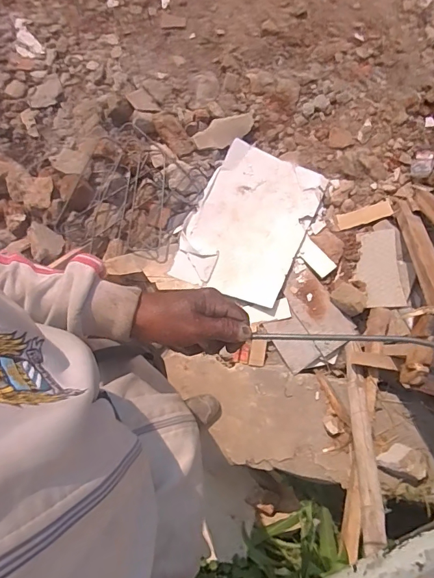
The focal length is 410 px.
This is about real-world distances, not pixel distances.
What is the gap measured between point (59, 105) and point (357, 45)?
1308mm

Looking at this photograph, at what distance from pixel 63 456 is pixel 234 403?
122.8cm

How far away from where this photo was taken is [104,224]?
1534 mm

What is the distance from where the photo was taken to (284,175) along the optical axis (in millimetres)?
1586

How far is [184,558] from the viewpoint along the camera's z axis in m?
0.435

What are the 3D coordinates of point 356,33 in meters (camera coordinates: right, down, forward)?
(0.613, -1.124, 1.781)

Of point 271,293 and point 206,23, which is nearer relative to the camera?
point 271,293

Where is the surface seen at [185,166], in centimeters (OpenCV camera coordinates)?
(-12.2, -47.5, 157.2)

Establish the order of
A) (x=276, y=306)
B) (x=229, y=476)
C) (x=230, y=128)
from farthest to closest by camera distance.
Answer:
1. (x=229, y=476)
2. (x=230, y=128)
3. (x=276, y=306)

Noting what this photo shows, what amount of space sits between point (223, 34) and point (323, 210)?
932mm

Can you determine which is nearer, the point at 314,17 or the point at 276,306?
the point at 276,306

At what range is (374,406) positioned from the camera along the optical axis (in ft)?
4.347

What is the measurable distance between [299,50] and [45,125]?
1130 mm

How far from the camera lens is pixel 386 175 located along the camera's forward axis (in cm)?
159.0

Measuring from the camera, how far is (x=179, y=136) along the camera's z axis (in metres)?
1.617

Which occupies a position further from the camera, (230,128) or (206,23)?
(206,23)

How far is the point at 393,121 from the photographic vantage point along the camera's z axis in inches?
65.05

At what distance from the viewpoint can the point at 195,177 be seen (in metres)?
1.572

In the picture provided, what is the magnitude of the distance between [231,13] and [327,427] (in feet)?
5.937

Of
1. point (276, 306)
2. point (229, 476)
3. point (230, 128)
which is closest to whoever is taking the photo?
point (276, 306)

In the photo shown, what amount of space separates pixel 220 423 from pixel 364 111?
1360 mm

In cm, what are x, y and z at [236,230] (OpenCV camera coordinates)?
(7.4, -22.3, 155.4)

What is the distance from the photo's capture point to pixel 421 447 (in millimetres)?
1338
